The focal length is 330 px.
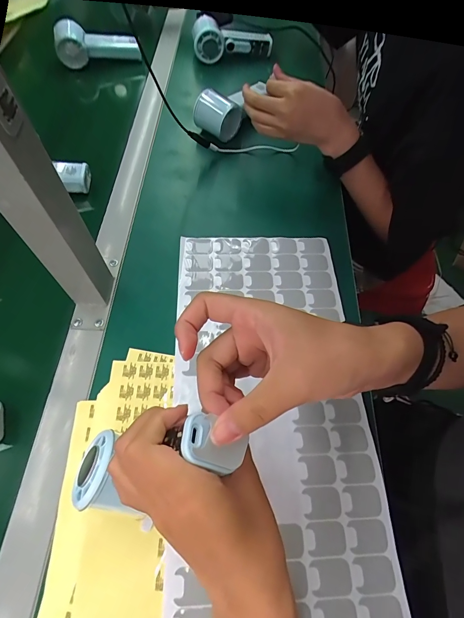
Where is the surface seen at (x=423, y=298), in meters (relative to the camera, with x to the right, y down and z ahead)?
(0.467, -0.026, 0.792)

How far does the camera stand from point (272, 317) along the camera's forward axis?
0.193m

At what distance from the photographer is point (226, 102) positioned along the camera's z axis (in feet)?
1.616

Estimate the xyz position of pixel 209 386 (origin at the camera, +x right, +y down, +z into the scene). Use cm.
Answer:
(-1.4, 4.9, 20.4)

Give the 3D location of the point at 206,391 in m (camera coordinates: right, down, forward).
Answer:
(-0.016, 0.051, 0.203)

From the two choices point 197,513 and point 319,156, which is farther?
point 319,156

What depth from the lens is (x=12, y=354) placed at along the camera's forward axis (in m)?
0.698

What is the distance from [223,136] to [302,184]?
0.469ft

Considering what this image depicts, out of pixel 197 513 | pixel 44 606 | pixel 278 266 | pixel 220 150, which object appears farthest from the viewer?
pixel 220 150

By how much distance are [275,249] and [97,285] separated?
0.220 m

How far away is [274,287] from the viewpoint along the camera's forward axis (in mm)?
399

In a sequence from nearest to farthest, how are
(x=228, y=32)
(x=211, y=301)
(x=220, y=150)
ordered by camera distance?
(x=211, y=301) < (x=220, y=150) < (x=228, y=32)

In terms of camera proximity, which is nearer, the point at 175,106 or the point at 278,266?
the point at 278,266

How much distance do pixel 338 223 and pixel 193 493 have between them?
44.2 cm

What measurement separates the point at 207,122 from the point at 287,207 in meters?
0.188

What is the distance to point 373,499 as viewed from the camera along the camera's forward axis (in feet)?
0.969

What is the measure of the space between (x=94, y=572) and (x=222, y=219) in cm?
39.8

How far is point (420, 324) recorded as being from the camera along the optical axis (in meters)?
0.243

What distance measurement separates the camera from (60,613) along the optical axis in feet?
0.832

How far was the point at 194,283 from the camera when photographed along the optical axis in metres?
0.396

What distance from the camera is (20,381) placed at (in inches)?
28.78

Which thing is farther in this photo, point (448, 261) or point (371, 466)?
point (448, 261)

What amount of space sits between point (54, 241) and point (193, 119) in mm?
345
